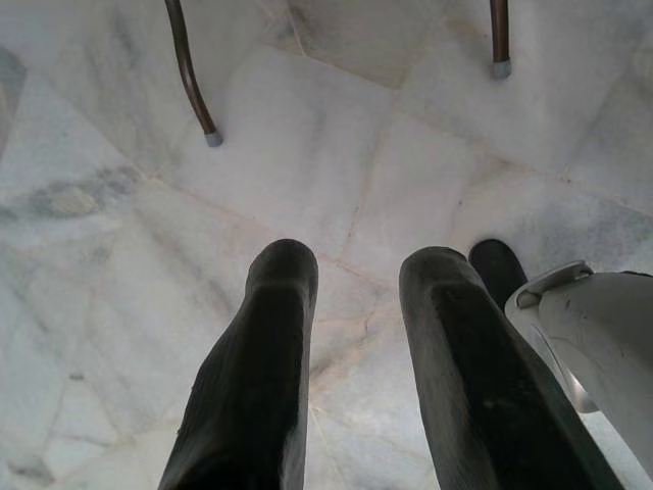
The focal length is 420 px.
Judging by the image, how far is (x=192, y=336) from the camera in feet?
2.37

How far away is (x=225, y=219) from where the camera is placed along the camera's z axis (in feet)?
2.28

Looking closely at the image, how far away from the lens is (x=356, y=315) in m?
0.65

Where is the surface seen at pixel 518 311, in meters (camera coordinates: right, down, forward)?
(0.130, 0.045, 0.278)

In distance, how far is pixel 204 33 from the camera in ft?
2.29

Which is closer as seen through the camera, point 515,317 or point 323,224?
point 515,317

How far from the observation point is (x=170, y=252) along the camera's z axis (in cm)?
72.2

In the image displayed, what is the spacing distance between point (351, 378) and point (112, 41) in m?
0.73

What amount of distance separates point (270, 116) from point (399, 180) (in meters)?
0.23

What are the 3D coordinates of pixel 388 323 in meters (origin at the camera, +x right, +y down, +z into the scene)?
(0.094, 0.120, 0.639)

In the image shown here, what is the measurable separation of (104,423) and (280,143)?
24.59 inches

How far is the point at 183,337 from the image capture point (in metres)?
0.73

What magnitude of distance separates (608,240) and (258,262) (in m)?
0.62

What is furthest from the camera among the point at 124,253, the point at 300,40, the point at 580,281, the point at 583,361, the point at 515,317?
the point at 124,253

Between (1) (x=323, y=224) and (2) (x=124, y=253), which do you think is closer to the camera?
(1) (x=323, y=224)

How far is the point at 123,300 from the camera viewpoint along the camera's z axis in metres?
0.75

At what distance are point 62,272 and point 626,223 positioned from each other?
95.0 cm

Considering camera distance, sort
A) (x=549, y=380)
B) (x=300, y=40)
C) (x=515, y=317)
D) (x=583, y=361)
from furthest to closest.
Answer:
(x=300, y=40) > (x=515, y=317) > (x=583, y=361) > (x=549, y=380)

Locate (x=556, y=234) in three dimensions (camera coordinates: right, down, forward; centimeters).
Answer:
(32.5, -1.6, 58.0)

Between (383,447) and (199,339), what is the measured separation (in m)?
0.35

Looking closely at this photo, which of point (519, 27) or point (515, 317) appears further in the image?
point (519, 27)

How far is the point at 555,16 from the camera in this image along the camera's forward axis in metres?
0.58

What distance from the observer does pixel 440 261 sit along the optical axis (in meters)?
0.09
